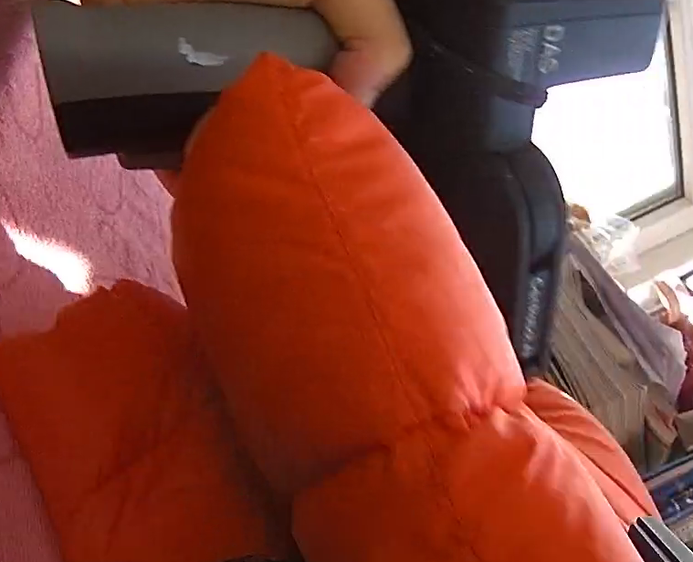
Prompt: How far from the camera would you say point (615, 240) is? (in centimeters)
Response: 75.3 cm.

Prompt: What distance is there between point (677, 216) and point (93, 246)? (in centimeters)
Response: 93.4 cm.

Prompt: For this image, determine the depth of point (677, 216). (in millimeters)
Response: 954 mm.

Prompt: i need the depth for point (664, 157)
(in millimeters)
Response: 901 mm.

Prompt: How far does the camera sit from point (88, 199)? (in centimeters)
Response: 25.1 cm.

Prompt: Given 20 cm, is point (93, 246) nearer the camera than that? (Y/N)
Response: N.

